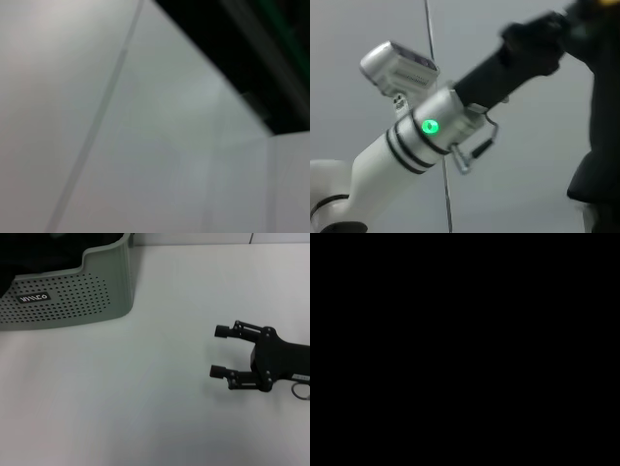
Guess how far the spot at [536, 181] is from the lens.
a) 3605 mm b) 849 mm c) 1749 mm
b
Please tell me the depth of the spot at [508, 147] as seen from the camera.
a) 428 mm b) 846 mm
b
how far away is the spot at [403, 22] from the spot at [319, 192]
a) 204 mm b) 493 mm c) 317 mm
c
